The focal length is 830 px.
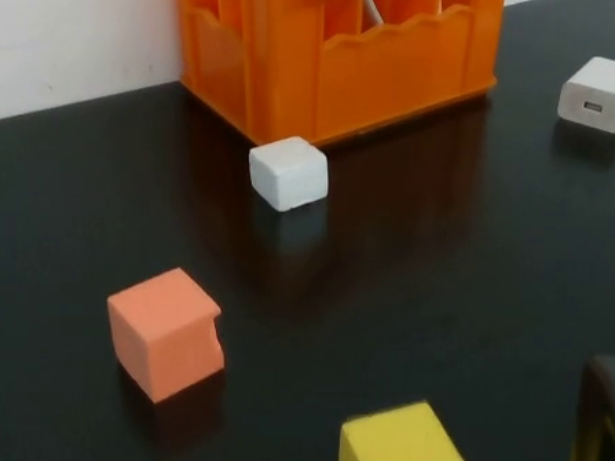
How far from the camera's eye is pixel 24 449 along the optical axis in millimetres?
352

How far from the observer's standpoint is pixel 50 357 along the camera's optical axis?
1.300 ft

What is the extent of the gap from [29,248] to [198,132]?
6.15 inches

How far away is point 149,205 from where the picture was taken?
50.2cm

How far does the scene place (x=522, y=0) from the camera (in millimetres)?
776

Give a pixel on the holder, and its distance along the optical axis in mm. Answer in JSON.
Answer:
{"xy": [380, 70], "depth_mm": 553}

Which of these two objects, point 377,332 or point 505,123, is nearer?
point 377,332

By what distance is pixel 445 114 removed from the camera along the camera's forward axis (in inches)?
23.38

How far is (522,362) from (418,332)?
0.164 feet

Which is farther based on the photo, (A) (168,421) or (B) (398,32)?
(B) (398,32)

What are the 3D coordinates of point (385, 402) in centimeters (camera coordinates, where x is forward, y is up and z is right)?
(36.9, -7.6, 3.5)

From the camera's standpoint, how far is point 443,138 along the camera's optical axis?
0.56 meters

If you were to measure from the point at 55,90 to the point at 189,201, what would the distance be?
17.3 centimetres

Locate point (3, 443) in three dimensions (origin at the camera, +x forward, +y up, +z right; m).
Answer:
(0.354, -0.089, -0.127)

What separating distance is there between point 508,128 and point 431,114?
0.06m

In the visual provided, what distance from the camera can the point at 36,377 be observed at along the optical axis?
0.39 meters

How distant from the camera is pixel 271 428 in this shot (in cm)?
35.8

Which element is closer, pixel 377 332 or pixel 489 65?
pixel 377 332
